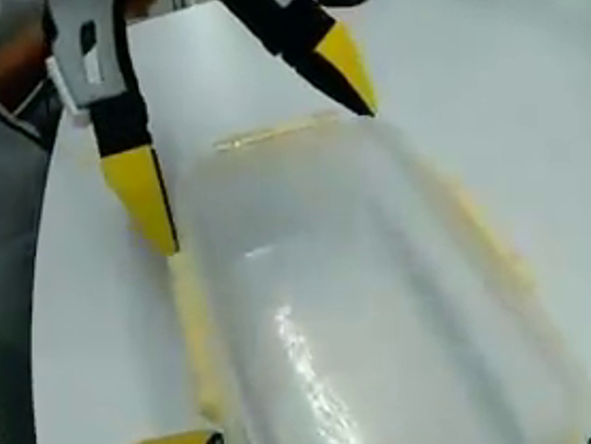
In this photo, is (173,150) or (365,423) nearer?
(365,423)

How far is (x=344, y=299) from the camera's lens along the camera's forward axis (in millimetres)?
200

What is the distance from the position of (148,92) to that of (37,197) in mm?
143

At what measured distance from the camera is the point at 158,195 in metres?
0.169

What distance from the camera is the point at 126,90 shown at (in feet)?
0.533

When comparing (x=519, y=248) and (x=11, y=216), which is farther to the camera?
(x=11, y=216)

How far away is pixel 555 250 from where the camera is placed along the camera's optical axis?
0.227 meters

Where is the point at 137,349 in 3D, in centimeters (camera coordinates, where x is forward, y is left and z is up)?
(22.0, 8.5, -6.5)

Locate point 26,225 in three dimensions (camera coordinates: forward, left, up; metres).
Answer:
(0.313, 0.218, -0.003)

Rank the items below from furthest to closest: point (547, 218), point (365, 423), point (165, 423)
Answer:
point (547, 218)
point (165, 423)
point (365, 423)

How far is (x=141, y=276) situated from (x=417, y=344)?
0.527ft

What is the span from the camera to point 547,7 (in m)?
0.489

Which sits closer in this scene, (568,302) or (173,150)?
(568,302)

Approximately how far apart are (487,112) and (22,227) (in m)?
0.380

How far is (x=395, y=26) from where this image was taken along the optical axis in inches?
17.54

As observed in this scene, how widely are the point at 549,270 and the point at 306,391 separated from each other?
149 mm

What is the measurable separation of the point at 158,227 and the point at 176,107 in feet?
0.760

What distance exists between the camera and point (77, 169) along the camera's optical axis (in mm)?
334

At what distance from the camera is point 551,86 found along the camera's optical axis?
1.136 feet

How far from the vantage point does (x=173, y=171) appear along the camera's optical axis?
0.314 metres

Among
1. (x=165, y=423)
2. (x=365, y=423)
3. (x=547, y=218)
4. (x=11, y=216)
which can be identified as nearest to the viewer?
(x=365, y=423)

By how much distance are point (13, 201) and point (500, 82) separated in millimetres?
425

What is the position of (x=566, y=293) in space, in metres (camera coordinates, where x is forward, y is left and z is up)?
(0.207, -0.143, -0.040)
